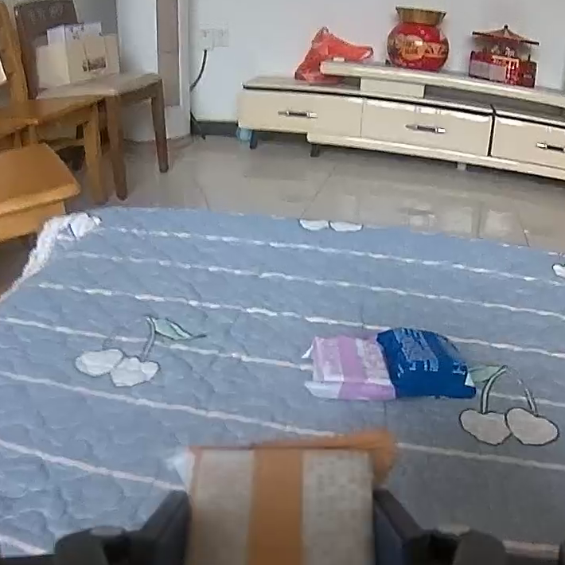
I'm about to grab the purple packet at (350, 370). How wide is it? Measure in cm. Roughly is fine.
5 cm

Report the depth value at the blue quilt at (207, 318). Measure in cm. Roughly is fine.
45 cm

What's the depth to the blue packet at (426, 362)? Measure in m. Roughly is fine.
0.37 m

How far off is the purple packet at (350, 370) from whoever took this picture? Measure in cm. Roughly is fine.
37 cm

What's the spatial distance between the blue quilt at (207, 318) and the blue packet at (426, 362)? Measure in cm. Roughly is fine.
17 cm

